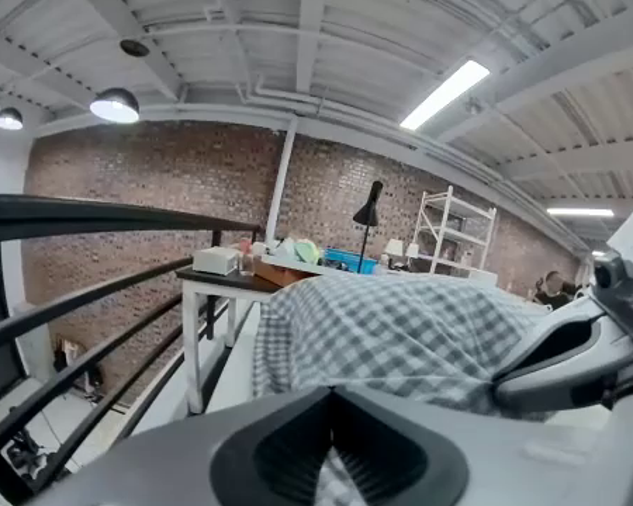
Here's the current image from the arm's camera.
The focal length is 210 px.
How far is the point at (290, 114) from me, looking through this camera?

9.0 ft

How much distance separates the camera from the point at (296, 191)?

9.8 ft

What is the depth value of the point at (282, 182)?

9.2 ft

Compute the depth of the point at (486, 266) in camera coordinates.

11.2 ft

